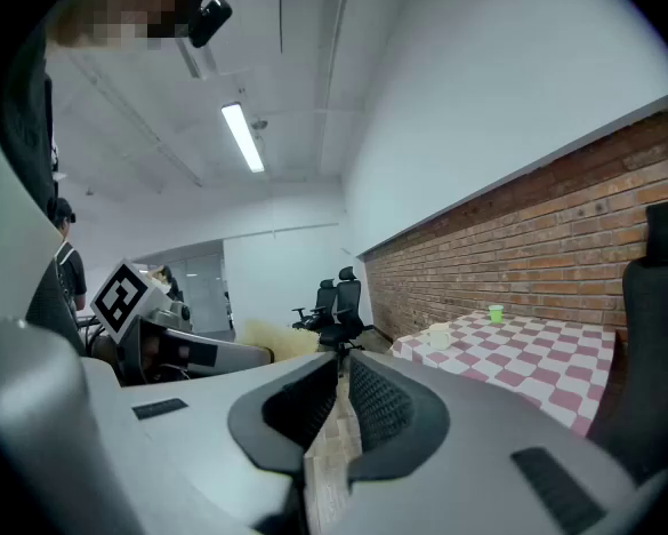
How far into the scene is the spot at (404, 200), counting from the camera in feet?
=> About 4.5 feet
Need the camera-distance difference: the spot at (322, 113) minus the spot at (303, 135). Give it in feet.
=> About -1.2 feet
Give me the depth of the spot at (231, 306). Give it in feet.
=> About 9.8 feet
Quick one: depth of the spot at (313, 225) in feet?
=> About 10.7 feet
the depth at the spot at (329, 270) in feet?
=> About 10.6 feet
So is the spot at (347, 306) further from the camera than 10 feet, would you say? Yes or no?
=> No
